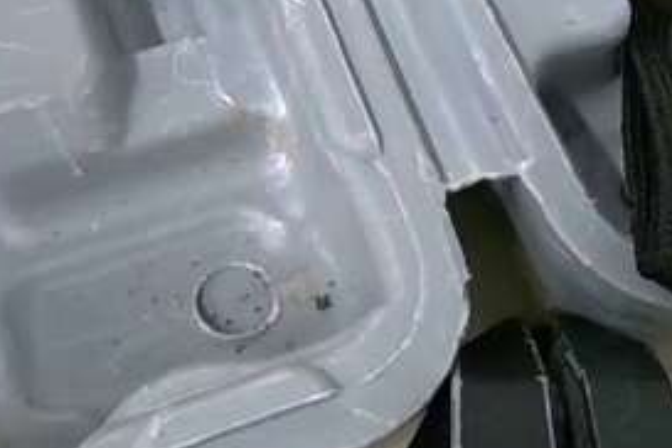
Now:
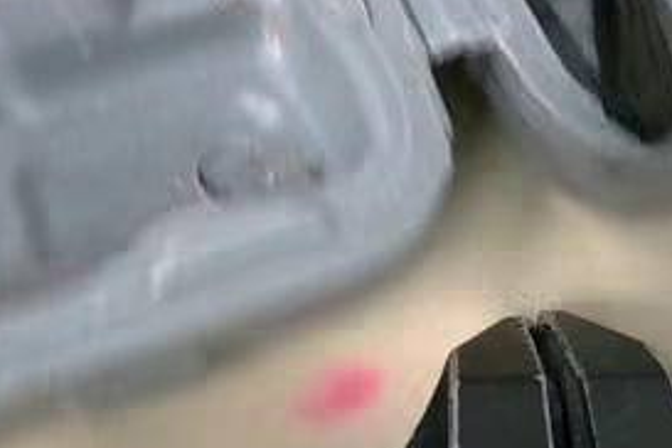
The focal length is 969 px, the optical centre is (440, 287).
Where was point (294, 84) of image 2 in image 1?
[301, 205]
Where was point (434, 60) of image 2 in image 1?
[452, 190]
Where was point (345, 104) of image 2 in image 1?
[354, 240]
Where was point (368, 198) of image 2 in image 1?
[375, 353]
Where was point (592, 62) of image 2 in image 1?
[623, 188]
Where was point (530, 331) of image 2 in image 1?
on the gripper
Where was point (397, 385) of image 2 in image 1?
out of view
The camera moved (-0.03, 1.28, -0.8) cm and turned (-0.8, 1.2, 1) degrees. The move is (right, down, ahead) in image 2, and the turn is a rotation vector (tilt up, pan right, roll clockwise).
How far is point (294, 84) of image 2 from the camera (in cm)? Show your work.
In image 1: (301, 205)
Lens distortion: small
Without the rotation = (301, 205) rotated by (0.8, -1.2, -1) degrees = (278, 194)
Disparity in y = 194 - 84 = 110 px
Pixels from centre = 194 - 287 = -93 px
Depth = (focal length · move down - pixels from centre · move ahead) / disparity = (969 · 1.28 - (-93) · (-0.8)) / 110 = (1240.32 - 74.4) / 110 = 1165.92 / 110 = 10.6 cm
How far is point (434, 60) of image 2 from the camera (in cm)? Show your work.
In image 1: (452, 190)
Lens distortion: small
Without the rotation = (452, 190) rotated by (0.8, -1.2, -1) degrees = (430, 176)
Disparity in y = 176 - 60 = 116 px
Pixels from centre = 176 - 287 = -111 px
Depth = (focal length · move down - pixels from centre · move ahead) / disparity = (969 · 1.28 - (-111) · (-0.8)) / 116 = (1240.32 - 88.8) / 116 = 1151.52 / 116 = 9.9 cm
